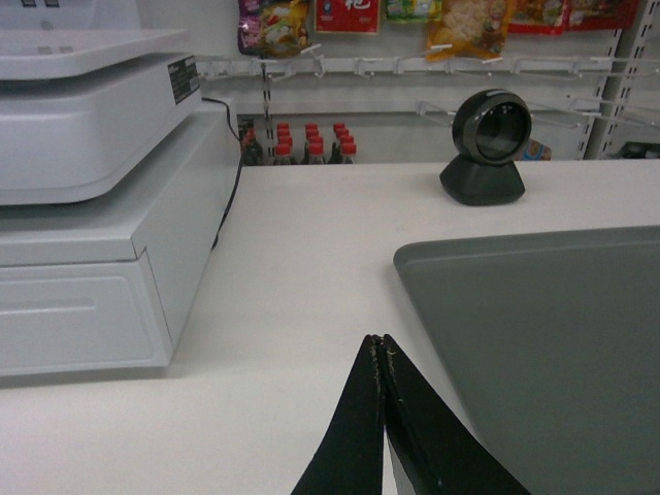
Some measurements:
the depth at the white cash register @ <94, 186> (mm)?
225
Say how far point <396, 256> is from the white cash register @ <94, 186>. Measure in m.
0.259
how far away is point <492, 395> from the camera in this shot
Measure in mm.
270
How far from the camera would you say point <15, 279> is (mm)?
233
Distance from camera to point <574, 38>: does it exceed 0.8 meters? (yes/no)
Yes.
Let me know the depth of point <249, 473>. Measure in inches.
9.0
